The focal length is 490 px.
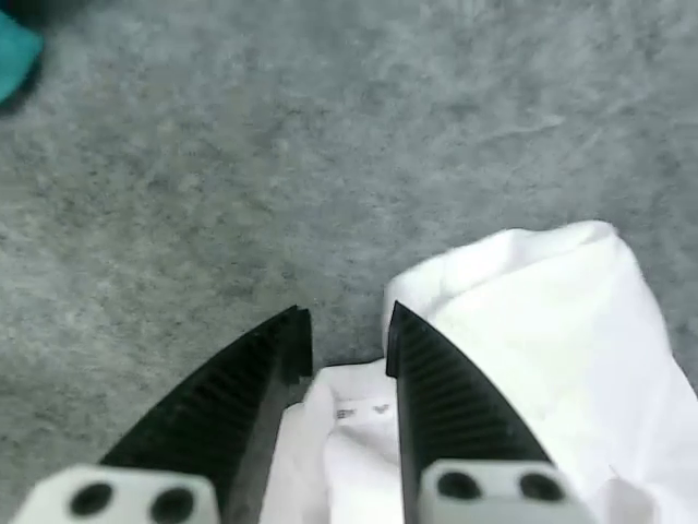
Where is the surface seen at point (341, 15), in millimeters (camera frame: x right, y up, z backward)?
(0, 68, -140)

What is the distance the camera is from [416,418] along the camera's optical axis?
95 millimetres

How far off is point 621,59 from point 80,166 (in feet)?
0.55

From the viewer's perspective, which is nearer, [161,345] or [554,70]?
[554,70]

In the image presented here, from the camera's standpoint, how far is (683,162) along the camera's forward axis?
15.4 cm

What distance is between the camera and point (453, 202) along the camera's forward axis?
0.16 m

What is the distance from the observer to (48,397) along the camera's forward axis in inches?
7.52

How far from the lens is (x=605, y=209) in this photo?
0.16m

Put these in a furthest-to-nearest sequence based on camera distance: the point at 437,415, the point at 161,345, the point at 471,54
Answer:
the point at 161,345
the point at 471,54
the point at 437,415

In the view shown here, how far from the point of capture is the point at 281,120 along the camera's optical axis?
5.95 inches

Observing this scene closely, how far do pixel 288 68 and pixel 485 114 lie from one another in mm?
60

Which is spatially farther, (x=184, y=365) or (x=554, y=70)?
(x=184, y=365)

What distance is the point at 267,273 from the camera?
17.0 cm

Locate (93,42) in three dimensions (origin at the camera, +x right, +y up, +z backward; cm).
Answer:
(-7.2, 6.1, -14.3)

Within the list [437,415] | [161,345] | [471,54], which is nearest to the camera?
[437,415]

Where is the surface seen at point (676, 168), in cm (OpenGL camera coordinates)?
(10.5, 2.7, -15.5)

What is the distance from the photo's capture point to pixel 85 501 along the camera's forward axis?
73mm

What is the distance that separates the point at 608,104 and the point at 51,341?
20.3 cm

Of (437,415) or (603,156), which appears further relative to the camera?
(603,156)

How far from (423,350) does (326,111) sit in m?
0.08

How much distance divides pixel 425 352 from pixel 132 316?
0.11m

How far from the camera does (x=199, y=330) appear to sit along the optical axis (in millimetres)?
179

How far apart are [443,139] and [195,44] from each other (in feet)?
0.26
